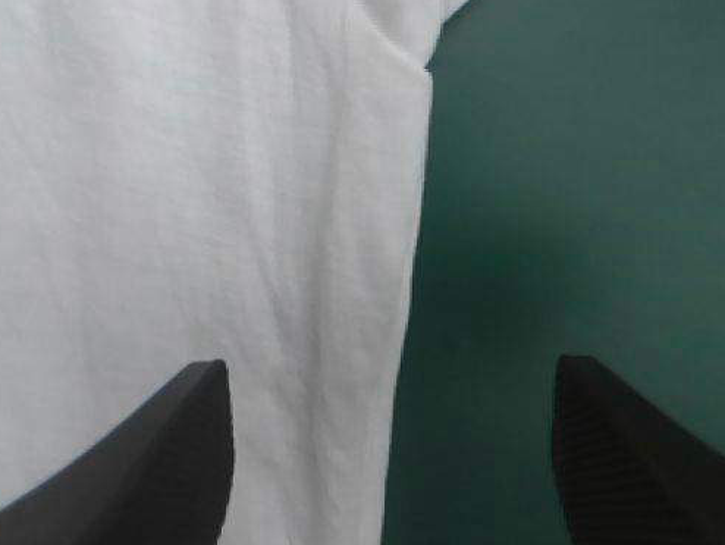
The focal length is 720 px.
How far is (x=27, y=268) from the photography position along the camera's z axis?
0.575ft

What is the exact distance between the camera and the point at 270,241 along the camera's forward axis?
17.2cm

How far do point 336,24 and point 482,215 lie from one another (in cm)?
5.5

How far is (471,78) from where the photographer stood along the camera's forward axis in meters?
0.163

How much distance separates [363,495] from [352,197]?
7.3 cm

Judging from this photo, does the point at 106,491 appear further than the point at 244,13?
No

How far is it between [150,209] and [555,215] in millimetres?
95

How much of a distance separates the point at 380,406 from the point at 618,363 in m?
0.058

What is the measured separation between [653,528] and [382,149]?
105 mm

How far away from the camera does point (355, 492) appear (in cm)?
18.3

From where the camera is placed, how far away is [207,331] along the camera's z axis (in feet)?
0.579

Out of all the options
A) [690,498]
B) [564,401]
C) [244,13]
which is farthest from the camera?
[244,13]

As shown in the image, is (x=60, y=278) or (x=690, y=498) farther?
(x=60, y=278)

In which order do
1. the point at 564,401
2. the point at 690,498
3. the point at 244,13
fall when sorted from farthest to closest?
1. the point at 244,13
2. the point at 564,401
3. the point at 690,498

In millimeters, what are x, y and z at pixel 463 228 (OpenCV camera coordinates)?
(24, -10, 169)

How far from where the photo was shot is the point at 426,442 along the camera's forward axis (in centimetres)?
18.0

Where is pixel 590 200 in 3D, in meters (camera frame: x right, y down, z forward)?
(0.053, -0.017, 0.167)

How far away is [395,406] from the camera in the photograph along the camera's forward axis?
0.178 meters

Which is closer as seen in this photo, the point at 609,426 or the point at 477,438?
the point at 609,426

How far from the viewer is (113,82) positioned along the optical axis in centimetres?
16.6

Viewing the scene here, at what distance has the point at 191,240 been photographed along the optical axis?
0.173 metres

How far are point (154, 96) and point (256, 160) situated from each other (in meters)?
0.027

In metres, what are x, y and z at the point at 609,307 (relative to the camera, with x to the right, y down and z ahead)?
(0.058, 0.008, 0.171)
